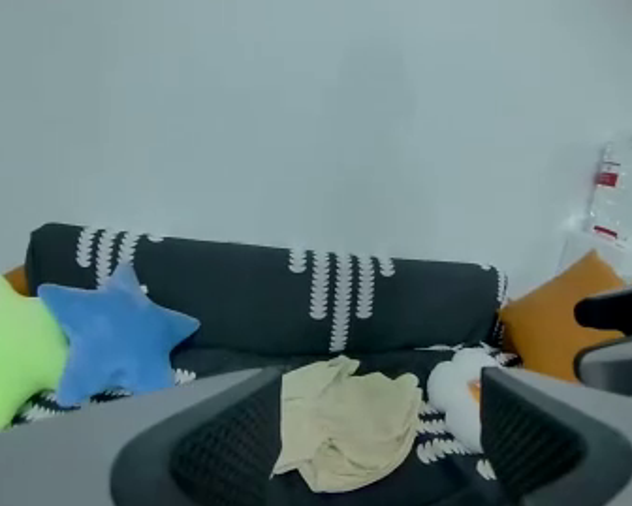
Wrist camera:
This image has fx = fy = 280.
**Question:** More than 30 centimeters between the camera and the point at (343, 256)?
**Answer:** yep

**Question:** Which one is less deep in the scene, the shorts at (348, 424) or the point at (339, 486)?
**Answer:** The point at (339, 486) is nearer the lens.

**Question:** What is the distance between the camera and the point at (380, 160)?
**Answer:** Looks like 76.6 centimeters.

